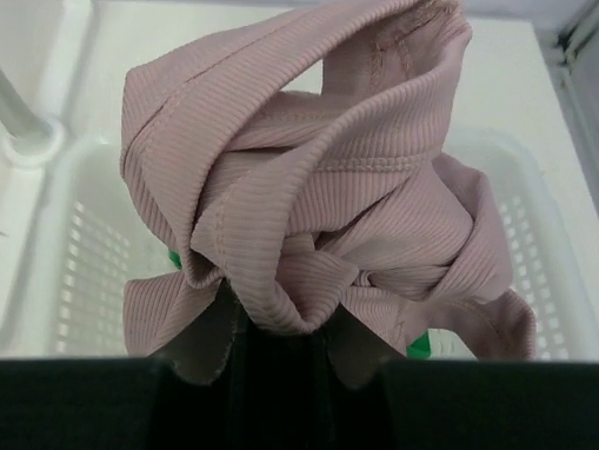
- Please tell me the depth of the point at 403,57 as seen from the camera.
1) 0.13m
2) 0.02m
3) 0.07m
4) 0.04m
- 1)
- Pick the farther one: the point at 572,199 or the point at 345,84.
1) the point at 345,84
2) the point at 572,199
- 2)
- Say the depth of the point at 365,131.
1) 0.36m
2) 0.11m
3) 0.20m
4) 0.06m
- 2)
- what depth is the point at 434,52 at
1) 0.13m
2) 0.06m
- 1)
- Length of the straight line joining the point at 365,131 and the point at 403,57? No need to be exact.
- 0.04m
